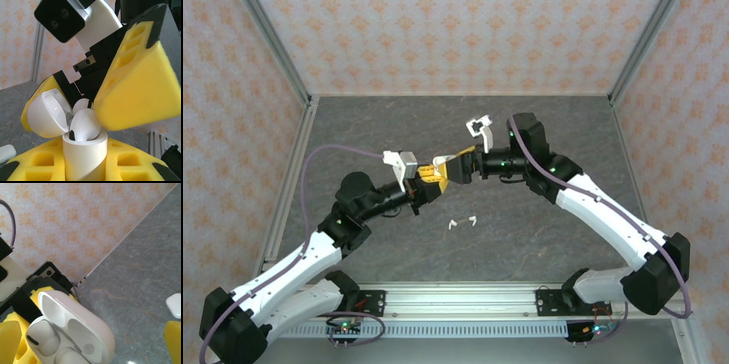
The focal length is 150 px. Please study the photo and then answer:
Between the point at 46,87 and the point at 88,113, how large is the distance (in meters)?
0.095

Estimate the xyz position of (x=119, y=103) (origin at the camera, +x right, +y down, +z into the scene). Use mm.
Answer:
(12, 5, 61)

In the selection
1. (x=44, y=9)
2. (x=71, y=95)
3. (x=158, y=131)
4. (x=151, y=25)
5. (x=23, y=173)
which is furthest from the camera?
(x=158, y=131)

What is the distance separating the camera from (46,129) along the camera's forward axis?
2.36 inches

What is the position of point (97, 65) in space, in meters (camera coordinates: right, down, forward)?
(0.008, -0.027, 0.163)

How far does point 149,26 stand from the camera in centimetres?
7.7

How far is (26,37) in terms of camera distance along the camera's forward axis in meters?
0.747

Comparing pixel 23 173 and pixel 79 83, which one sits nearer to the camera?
pixel 23 173

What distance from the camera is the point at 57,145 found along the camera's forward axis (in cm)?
7.6

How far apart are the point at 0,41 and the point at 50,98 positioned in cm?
70.3

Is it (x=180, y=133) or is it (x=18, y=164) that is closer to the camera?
(x=18, y=164)

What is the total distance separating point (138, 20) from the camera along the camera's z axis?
100 millimetres

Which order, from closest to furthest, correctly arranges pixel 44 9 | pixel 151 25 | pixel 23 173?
pixel 23 173 < pixel 151 25 < pixel 44 9

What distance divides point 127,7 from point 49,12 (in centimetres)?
9.5

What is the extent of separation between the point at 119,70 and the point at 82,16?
0.085 meters

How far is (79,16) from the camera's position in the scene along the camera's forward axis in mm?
129

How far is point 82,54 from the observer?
765 millimetres

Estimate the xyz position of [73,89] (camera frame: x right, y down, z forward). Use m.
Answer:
(-0.020, -0.002, 0.179)

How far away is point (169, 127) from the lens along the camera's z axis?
2.329ft

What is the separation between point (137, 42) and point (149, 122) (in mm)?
40

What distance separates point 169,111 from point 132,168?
0.027 metres

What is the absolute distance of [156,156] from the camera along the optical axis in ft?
1.921

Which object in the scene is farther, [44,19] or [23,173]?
[44,19]
